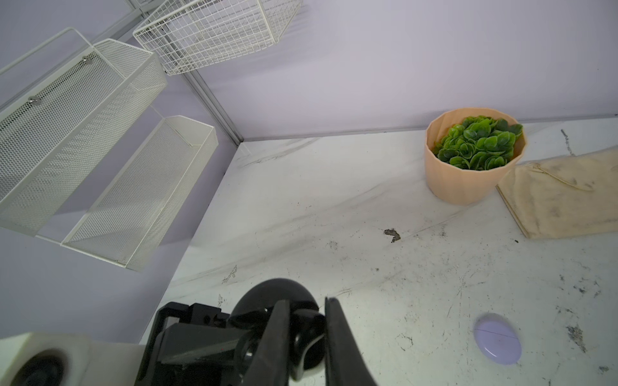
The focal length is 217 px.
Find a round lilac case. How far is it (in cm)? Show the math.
Position in the image: (497, 337)
Edges: (480, 350), (515, 328)
Size in pixels = √((515 - 480)² + (350 - 328)²) = 41 px
True size ≈ 5.5 cm
Distance from the camera = focal length · true size / size in pixels = 217 · 5.5 / 41 = 29.1 cm
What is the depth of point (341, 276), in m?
0.426
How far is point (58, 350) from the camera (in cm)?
10.0
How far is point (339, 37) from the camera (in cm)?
46.5
